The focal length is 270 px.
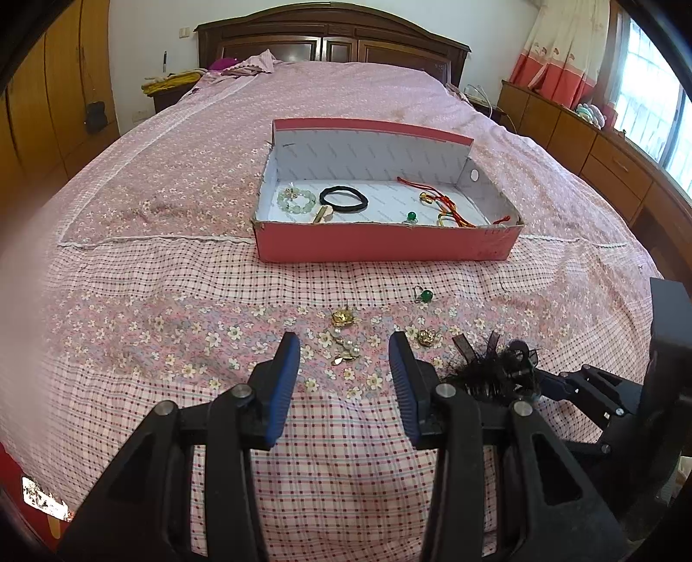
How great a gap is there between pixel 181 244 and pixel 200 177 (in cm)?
15.0

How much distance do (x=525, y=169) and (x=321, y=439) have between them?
66.4 centimetres

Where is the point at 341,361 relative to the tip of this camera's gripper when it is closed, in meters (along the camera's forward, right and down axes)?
(0.055, 0.000, 0.027)

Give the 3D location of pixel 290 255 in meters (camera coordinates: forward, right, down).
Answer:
(0.231, -0.045, -0.019)

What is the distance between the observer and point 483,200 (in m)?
0.316

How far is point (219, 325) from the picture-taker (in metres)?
0.186

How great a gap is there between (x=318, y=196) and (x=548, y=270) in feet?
1.013

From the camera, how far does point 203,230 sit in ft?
0.839

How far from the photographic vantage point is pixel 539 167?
537 mm

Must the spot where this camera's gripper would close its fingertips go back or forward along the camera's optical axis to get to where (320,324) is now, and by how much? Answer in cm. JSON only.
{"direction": "forward", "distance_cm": 7.1}

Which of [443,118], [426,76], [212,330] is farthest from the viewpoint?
[426,76]

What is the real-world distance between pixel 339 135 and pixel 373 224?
0.553 ft

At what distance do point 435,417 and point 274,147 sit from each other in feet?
1.084

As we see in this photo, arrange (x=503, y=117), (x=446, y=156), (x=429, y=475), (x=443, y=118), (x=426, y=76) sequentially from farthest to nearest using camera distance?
(x=503, y=117) → (x=426, y=76) → (x=443, y=118) → (x=446, y=156) → (x=429, y=475)

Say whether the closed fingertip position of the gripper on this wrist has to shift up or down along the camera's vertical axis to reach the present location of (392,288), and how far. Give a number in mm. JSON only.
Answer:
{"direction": "up", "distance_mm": 24}

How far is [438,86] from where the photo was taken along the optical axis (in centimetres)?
131.6

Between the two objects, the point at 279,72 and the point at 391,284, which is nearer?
the point at 391,284

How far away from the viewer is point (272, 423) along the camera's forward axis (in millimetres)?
70

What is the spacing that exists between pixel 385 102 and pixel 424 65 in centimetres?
128.7

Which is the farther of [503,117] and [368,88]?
[503,117]

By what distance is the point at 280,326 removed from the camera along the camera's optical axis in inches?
7.74

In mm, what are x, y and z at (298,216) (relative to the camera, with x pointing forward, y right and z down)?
(283, -47, -65)

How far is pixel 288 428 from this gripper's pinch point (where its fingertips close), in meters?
0.071

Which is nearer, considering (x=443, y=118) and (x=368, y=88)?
(x=443, y=118)

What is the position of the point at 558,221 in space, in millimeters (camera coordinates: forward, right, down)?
(361, 398, -101)

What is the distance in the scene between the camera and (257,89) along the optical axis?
0.868 meters

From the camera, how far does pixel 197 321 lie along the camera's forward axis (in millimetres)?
183
